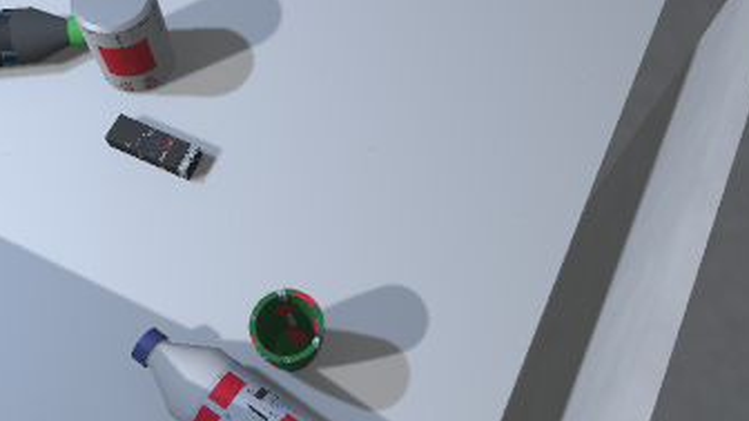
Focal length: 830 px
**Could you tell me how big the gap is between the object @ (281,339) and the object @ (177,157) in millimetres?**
163 mm

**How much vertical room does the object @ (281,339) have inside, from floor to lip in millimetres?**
77 mm

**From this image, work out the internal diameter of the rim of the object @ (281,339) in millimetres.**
48 mm

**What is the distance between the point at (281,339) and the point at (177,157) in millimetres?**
196 mm

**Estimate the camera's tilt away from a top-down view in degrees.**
22°

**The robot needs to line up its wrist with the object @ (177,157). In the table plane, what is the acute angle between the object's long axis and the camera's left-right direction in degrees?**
24°

